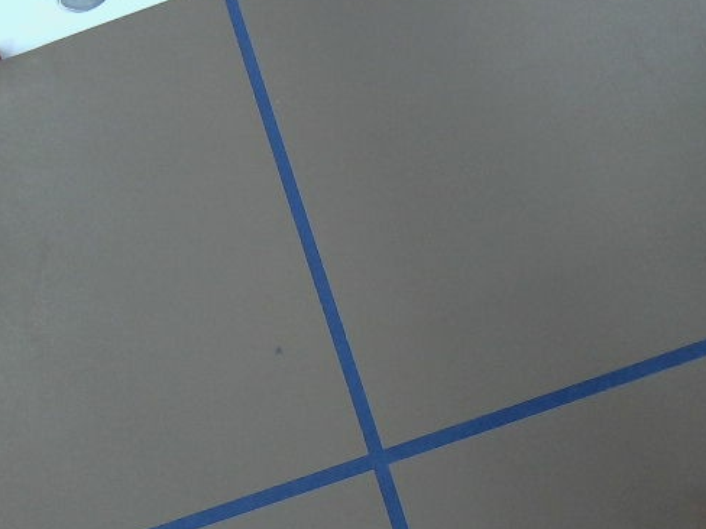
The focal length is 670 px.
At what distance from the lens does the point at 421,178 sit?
1.652 ft

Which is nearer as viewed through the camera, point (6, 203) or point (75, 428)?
point (75, 428)

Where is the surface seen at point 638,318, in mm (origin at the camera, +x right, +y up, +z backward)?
(195, -37, -463)

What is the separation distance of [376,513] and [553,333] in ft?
0.56

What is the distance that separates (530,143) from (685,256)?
0.13m

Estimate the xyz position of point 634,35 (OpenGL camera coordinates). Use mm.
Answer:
(215, 175, -515)

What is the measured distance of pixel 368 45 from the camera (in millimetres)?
535

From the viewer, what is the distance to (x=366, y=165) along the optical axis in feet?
1.68

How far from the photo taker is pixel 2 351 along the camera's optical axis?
503mm

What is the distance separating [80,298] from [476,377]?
30.0cm

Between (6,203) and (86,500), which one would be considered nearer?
(86,500)

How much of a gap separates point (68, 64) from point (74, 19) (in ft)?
0.50

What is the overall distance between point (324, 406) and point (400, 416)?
53mm

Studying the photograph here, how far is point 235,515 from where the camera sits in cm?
45.7

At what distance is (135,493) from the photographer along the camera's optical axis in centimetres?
46.7

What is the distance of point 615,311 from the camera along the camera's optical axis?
466 millimetres

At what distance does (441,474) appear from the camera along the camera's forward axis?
0.45m

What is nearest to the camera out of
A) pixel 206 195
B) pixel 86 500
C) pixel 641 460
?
pixel 641 460

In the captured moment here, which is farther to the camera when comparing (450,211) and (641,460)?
(450,211)

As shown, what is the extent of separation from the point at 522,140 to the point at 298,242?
0.18 metres

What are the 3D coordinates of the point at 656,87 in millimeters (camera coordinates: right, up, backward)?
(226, 132, -503)

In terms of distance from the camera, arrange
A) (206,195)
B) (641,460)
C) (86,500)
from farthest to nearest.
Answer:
(206,195)
(86,500)
(641,460)

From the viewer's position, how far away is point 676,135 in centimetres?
49.2
